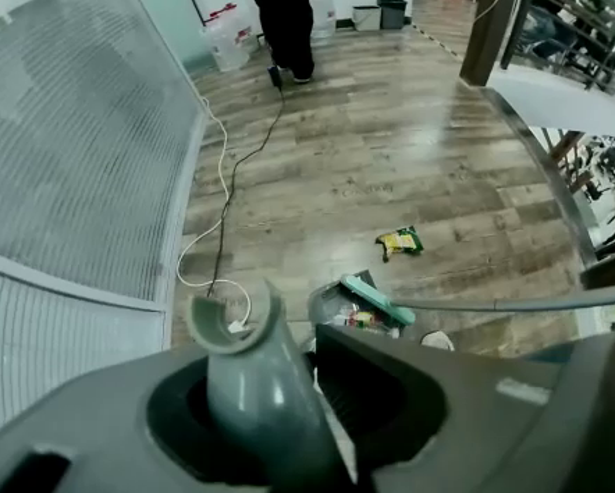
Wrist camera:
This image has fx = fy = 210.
Is the spot at (227,159) further back in the scene than the spot at (159,344)?
yes

Not the pixel distance, the real one: how far is the spot at (116,336) from the spot at (159,344) (centimeters)?
21.7

Would you say the spot at (116,336) or the spot at (308,160) is farther from the camera?
spot at (308,160)

Tell me the distance from the camera to the spot at (149,187). [centimeters]
79.8

How far from the camera would you say the spot at (425,57) is (centimeters)?
126.9

What is the Euclidean distance between the spot at (149,187) and the spot at (227,159) (centimeters)?
47.7

